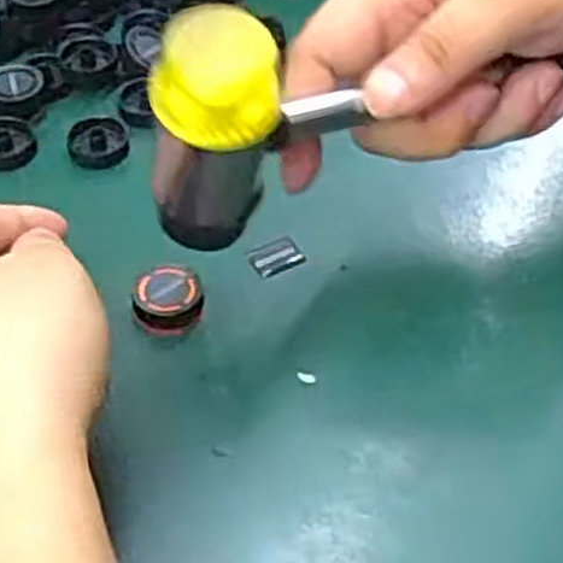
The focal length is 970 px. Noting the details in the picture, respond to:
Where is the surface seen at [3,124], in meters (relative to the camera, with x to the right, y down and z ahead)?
(-0.117, -0.066, 0.405)

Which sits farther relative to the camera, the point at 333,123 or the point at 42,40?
the point at 42,40

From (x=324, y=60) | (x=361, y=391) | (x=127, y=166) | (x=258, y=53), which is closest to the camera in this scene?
(x=258, y=53)

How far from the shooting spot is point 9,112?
41.0cm

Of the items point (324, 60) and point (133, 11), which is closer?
point (324, 60)

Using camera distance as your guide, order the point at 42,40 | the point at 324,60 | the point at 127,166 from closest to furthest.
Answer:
the point at 324,60 < the point at 127,166 < the point at 42,40

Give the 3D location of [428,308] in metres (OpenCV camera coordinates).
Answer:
(0.055, 0.010, 0.360)

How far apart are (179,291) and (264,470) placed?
71 millimetres

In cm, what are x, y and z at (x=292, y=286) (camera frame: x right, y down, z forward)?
(0.4, 0.2, 36.6)

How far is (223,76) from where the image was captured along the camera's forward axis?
0.837ft

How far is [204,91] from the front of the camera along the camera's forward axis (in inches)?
10.02

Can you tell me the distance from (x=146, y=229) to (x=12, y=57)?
0.118m

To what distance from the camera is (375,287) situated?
1.193 feet

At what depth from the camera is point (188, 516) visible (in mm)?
318

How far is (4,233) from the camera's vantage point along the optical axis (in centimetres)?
31.6

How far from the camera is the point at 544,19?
28.7 cm

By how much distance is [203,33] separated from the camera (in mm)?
256

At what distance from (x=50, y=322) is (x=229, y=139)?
68 mm

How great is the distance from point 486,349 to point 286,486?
0.088 metres

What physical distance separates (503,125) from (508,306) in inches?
2.97

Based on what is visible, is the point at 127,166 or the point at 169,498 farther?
the point at 127,166

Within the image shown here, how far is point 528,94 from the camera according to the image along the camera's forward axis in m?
0.312

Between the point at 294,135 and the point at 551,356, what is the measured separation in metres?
0.127
